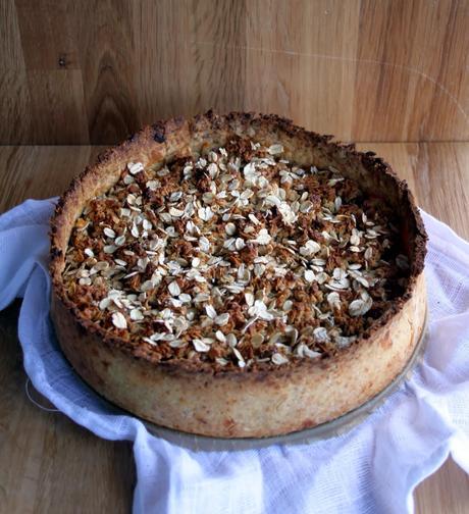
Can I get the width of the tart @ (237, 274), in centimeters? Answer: Something like 23.7 cm.
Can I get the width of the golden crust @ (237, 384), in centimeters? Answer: Something like 22.2 cm.
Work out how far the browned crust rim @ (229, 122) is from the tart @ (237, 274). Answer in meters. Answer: It's about 0.144 m.
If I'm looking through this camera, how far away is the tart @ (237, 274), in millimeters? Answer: 848 mm from the camera.
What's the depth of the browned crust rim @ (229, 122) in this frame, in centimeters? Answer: 94.5 cm or so.
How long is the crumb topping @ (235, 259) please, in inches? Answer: I'd guess 8.6 in.
